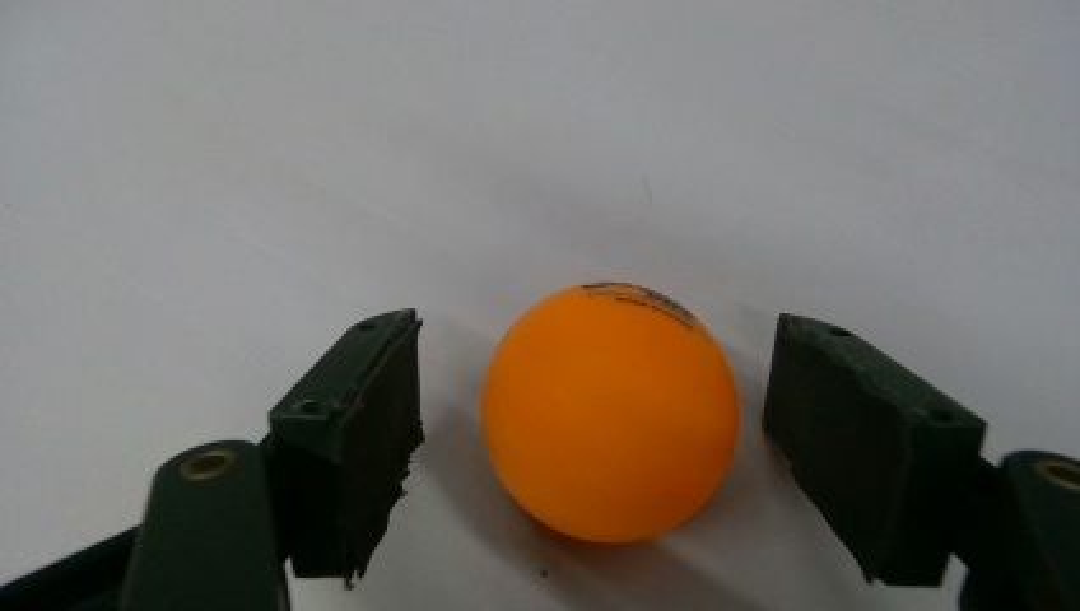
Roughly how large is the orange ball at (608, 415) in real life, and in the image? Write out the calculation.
Physical span ≈ 4.0 cm
Edge pixels: (608, 283), (608, 543)
Span in the image = 543 − 283 = 260 px
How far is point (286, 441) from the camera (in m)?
0.064
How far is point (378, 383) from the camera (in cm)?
7.4
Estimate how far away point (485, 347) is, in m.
0.115
